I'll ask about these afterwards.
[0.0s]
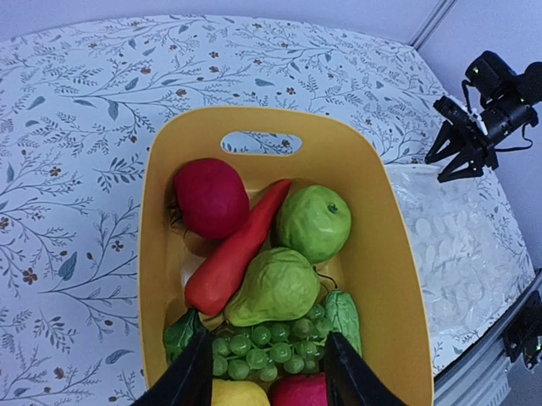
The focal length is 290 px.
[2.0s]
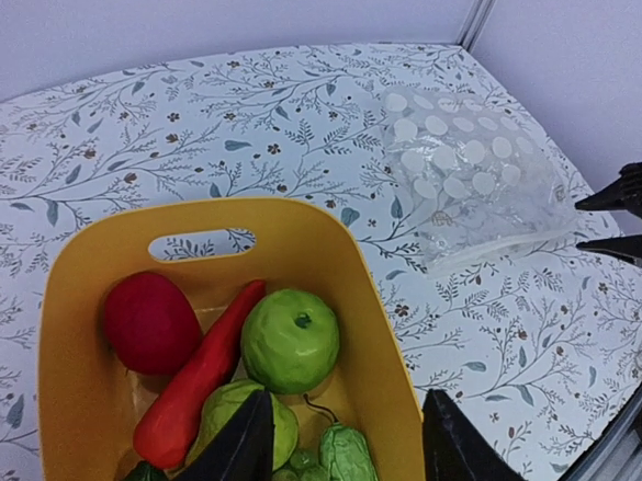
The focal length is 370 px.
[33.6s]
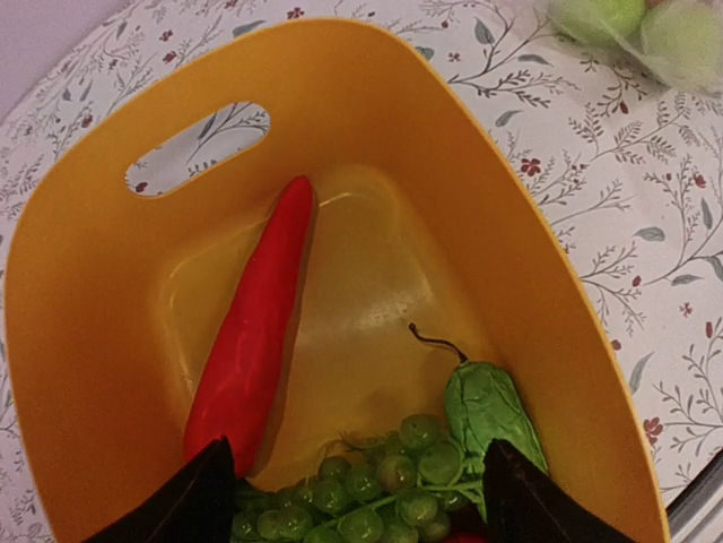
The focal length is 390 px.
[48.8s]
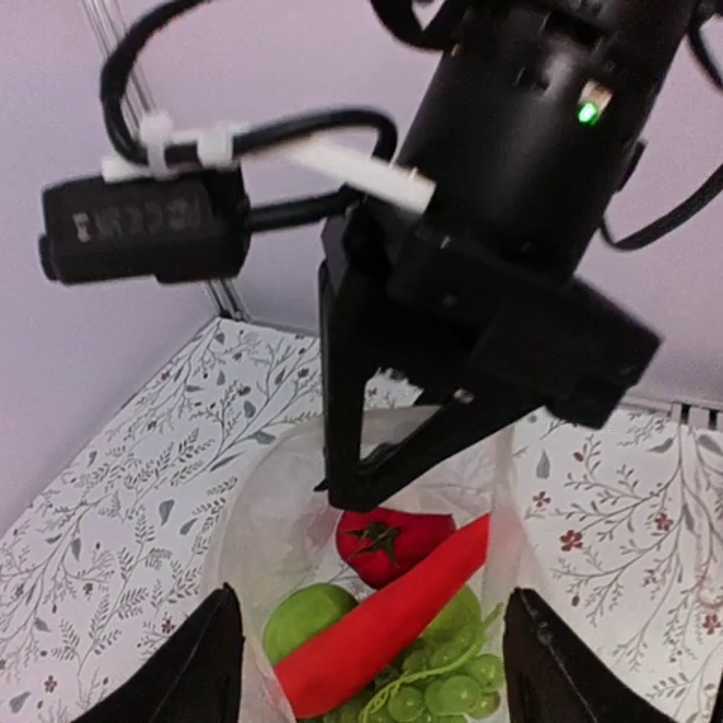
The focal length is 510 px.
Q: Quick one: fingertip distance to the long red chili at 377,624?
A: Roughly 176 millimetres.
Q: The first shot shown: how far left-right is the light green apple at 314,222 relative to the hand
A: Right by 41 millimetres.
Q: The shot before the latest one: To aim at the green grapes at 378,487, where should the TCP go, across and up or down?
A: Right by 9 millimetres and down by 77 millimetres.
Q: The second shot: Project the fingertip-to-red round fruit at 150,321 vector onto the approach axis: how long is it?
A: Roughly 105 millimetres.
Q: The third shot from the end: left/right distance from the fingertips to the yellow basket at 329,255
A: Left by 14 millimetres.
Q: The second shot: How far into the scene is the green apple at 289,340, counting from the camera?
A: Roughly 239 millimetres.
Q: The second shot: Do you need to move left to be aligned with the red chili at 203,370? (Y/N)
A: Y.
